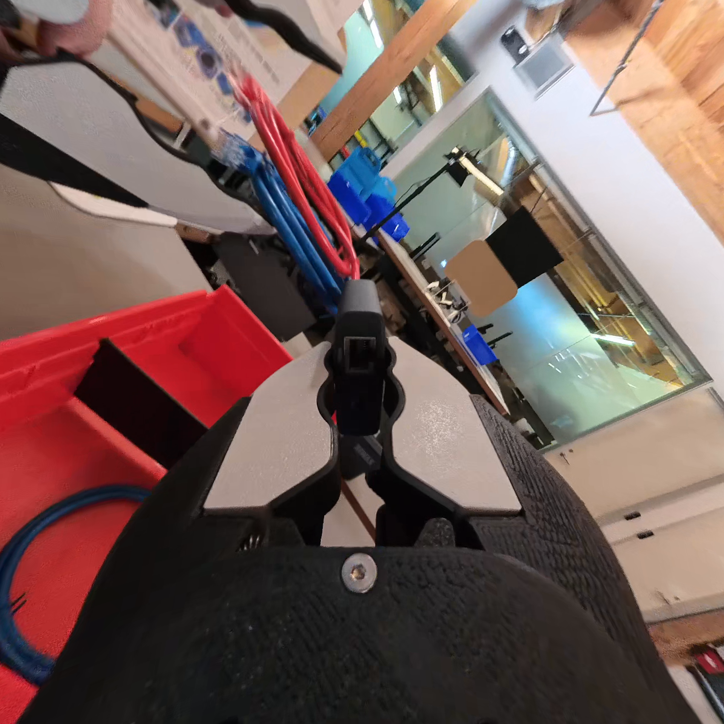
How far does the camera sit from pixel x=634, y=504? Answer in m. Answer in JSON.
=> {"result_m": 3.40}
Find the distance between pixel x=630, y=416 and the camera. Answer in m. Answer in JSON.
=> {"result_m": 3.21}
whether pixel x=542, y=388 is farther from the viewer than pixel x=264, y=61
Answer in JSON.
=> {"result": true}
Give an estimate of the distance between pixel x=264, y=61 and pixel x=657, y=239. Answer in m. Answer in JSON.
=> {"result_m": 3.97}
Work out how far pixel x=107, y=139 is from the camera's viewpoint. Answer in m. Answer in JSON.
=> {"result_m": 0.10}
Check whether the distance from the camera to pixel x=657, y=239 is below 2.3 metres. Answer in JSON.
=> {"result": false}
